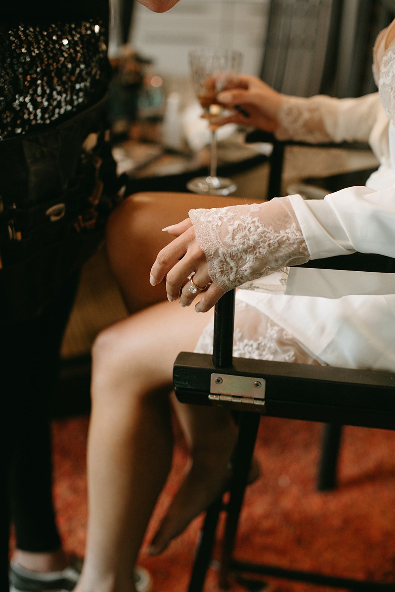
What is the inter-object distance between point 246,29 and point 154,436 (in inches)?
135

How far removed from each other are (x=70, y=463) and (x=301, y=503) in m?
0.55

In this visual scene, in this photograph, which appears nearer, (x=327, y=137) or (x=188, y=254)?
(x=188, y=254)

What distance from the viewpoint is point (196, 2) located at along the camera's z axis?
3428mm

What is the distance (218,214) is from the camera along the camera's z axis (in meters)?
0.51

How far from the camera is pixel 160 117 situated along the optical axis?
6.00 ft

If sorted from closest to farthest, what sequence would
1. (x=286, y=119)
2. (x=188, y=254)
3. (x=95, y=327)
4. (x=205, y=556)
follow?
(x=188, y=254) → (x=205, y=556) → (x=286, y=119) → (x=95, y=327)

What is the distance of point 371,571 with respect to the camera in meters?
1.03

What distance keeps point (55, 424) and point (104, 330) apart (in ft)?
2.52

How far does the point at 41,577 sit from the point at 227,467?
0.43 m

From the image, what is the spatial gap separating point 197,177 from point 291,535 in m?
0.88

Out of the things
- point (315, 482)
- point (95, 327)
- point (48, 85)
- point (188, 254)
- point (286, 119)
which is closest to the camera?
point (188, 254)

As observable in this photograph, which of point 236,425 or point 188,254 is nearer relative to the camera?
point 188,254

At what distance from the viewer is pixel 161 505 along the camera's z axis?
1177mm

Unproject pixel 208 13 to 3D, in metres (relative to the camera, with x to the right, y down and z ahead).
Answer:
(0.07, -1.85, 3.47)

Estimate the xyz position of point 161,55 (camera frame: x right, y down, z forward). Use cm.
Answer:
(-25, -163, 358)

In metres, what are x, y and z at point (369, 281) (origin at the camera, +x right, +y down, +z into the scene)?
(0.18, -0.01, 0.55)

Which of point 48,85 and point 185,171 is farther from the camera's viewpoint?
point 185,171

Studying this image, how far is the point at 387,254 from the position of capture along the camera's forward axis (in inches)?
19.9

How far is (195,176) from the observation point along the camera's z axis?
1.38m

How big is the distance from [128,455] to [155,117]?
139 centimetres

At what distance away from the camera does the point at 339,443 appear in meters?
1.17

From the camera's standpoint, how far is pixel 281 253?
510mm
